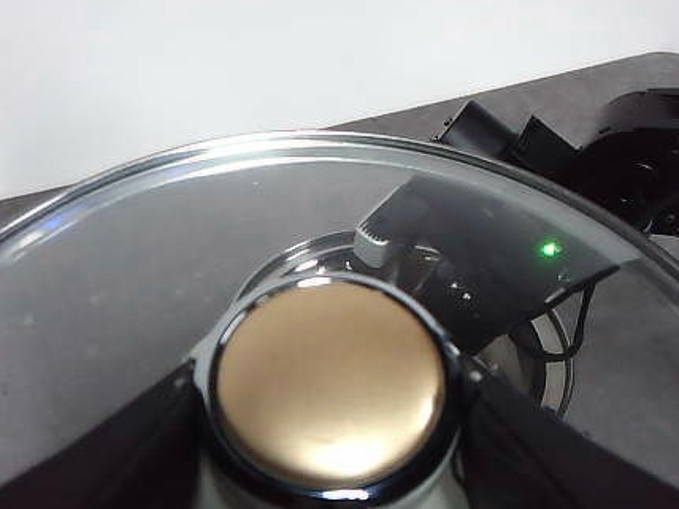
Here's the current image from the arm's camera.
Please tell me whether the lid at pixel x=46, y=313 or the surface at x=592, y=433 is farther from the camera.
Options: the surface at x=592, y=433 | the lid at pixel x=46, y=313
the surface at x=592, y=433
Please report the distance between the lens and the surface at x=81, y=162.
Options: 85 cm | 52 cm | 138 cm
85 cm
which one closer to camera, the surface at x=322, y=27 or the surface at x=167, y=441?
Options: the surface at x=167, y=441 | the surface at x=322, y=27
the surface at x=167, y=441
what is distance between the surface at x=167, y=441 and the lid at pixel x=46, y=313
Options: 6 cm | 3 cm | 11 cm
11 cm
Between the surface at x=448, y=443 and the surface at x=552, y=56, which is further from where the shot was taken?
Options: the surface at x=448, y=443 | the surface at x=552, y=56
the surface at x=552, y=56
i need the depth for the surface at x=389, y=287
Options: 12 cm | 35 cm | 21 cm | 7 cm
12 cm
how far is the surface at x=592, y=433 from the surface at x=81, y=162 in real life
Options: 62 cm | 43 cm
62 cm
